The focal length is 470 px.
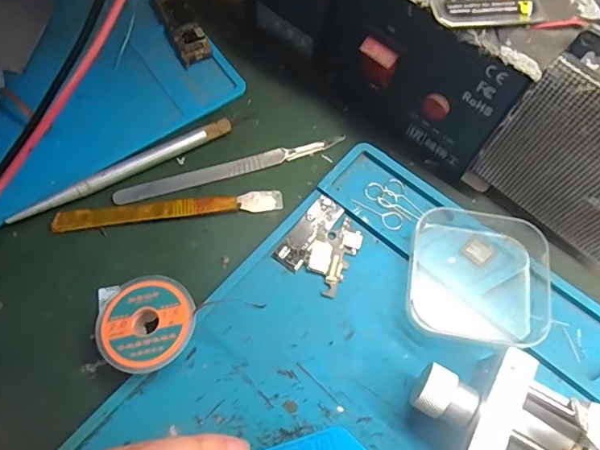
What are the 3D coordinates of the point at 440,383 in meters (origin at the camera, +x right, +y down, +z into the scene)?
(0.058, 0.065, 0.192)

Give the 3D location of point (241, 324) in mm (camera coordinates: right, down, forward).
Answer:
(-29, 48, 224)

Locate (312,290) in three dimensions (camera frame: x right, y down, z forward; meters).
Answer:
(0.006, 0.032, 0.231)

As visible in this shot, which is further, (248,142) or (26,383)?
(248,142)

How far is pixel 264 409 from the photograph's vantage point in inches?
8.21

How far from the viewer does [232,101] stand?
0.277 m

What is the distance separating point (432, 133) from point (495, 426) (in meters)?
0.139

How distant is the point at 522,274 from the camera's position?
233mm

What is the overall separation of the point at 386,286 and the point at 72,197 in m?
0.170

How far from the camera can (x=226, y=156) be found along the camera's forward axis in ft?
0.860

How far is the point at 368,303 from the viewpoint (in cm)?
23.0

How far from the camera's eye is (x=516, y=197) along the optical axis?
24.6 cm

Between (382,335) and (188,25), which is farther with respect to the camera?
(188,25)

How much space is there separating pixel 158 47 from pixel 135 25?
0.71 inches

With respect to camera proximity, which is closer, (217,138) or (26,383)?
(26,383)

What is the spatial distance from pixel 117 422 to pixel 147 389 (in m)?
0.018

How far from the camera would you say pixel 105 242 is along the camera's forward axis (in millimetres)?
240

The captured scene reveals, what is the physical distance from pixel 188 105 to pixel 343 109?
0.091 metres

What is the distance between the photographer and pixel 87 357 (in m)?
0.217

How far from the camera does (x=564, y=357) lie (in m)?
0.220

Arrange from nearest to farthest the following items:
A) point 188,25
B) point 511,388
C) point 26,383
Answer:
point 511,388
point 26,383
point 188,25

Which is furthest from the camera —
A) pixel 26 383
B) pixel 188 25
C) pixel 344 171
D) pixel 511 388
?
pixel 188 25

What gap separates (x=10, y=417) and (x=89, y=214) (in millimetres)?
102
